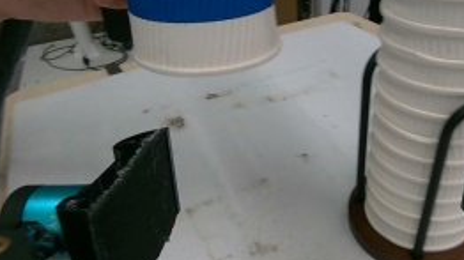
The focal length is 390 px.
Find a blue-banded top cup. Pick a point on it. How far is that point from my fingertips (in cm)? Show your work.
Where the fingertips would meet: at (320, 193), depth ≈ 11.2 cm
Blue-banded top cup: at (202, 20), depth ≈ 16.0 cm
Ahead = object depth − fingertip depth = 16.0 − 11.2 = 4.8 cm
Right of the fingertips ≈ -4.5 cm
Down from the fingertips ≈ -7.0 cm
Distance = √(ahead² + right² + down²) = √(4.8² + (-4.5)² + (-7.0)²) = 9.6 cm
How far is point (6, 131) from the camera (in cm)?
44.0
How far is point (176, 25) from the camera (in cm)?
16.2
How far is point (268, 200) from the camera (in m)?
0.322
